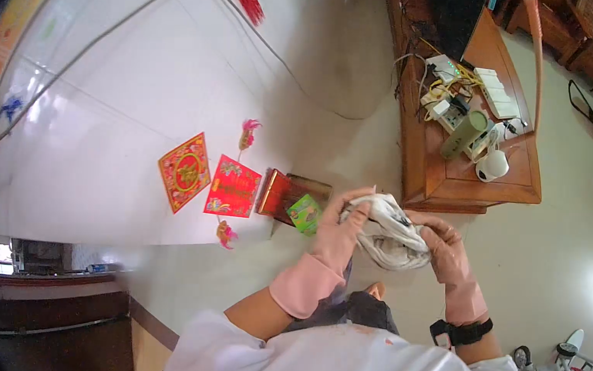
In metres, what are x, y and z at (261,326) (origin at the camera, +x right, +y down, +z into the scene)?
(-0.051, 0.188, 0.273)

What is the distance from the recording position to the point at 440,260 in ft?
0.967

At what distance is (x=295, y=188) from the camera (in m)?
1.236

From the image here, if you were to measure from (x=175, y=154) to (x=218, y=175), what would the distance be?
205mm

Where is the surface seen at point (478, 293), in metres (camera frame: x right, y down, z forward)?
(0.281, 0.169, 0.258)

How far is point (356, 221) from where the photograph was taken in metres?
0.318

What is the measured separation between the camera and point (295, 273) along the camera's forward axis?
30.5cm

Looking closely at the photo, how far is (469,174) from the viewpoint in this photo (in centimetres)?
56.7

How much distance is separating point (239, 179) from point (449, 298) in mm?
715

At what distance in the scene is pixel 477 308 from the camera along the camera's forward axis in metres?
0.248

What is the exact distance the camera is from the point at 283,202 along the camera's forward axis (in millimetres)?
1155

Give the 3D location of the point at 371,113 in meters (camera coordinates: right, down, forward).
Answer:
(0.415, -0.410, 1.242)

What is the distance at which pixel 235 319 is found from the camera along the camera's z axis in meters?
0.282

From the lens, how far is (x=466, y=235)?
3.273ft

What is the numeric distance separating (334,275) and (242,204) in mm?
632

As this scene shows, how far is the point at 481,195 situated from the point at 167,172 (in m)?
0.850
